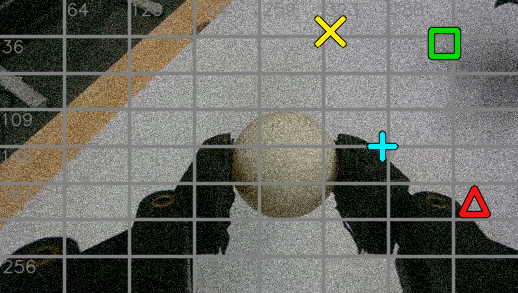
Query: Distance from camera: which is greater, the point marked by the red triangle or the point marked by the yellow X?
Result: Farther: the point marked by the yellow X
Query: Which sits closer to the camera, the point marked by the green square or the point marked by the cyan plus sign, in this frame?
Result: Should be the point marked by the cyan plus sign.
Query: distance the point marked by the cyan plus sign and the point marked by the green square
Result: roughly 8.1 in
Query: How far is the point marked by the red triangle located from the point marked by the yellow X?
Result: It comes to 11.4 in.
